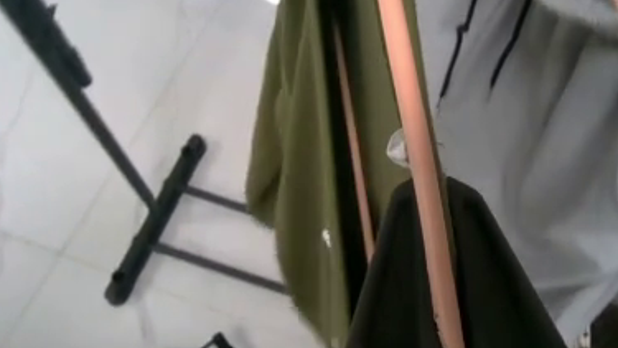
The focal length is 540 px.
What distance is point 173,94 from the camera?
1357 mm

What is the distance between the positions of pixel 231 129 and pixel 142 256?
35.8 cm

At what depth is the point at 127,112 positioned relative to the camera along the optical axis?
52.34 inches

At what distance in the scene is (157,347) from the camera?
108.6 cm

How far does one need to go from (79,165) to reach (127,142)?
0.366 ft

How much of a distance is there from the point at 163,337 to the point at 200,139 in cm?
44.3

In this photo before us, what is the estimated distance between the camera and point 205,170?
4.146 feet

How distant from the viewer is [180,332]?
109.9 cm

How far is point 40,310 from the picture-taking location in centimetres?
112.1

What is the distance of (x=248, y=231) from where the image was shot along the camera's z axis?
1189 mm

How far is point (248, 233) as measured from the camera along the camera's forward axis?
118.7 cm

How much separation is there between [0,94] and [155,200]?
464 mm

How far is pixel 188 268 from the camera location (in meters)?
1.155

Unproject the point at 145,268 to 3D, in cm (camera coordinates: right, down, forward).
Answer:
(-33.4, 19.7, 115.9)

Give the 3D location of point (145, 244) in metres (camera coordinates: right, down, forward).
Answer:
(-0.334, 0.149, 1.163)

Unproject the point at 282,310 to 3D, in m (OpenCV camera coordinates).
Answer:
(-0.051, 0.283, 1.108)

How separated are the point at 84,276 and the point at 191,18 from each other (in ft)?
2.291
